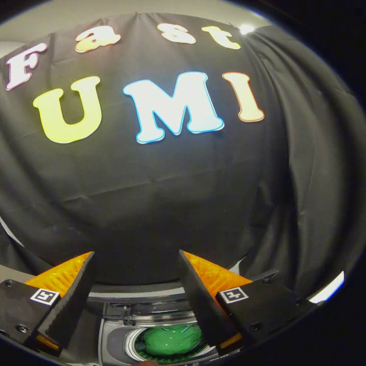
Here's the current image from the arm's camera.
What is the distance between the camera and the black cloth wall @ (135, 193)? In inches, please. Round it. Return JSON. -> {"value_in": 27}
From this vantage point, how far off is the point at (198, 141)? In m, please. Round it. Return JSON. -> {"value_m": 0.68}
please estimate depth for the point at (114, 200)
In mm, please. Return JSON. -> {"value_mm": 683}
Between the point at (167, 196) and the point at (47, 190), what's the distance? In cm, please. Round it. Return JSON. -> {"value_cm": 57}
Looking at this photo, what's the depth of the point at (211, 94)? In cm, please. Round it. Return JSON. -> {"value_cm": 62}
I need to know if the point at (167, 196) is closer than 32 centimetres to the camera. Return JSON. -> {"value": false}
